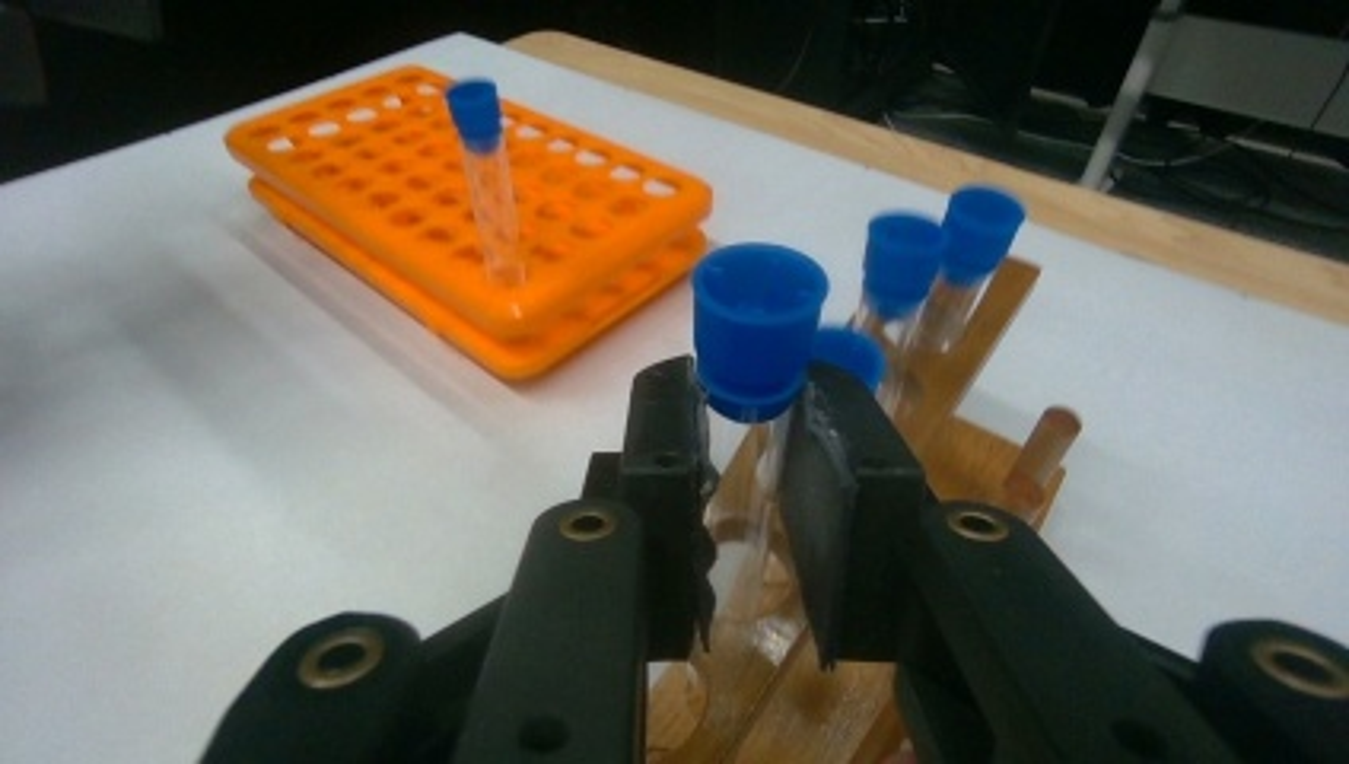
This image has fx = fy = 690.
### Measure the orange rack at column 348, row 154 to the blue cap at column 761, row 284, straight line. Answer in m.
The estimated distance from the blue cap at column 761, row 284 to the orange rack at column 348, row 154 is 0.332 m.

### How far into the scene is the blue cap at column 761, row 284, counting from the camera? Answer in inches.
In camera coordinates, the blue cap at column 761, row 284 has a depth of 2.9 in.

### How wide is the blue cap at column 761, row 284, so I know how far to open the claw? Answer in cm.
The width of the blue cap at column 761, row 284 is 1.2 cm.

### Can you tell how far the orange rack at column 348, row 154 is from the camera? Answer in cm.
The range from the camera to the orange rack at column 348, row 154 is 34.0 cm.

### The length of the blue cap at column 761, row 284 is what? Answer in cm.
The span of the blue cap at column 761, row 284 along its longest direction is 2.0 cm.

